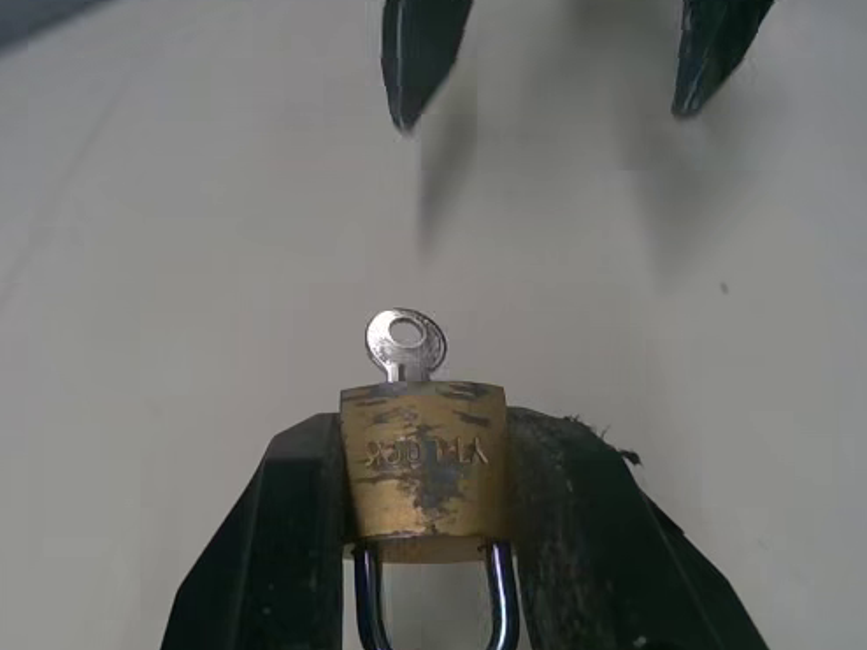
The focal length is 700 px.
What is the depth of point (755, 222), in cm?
17.1
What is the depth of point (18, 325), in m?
0.28
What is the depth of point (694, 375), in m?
0.15
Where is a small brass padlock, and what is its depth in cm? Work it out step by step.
Position in the image: (425, 445)
Edges: (353, 509), (505, 500)
Size in pixels = √((505 - 353)² + (509 - 500)²) = 152 px
True size ≈ 1.9 cm
Depth = focal length × true size / size in pixels = 700 × 1.9 / 152 = 8.8 cm
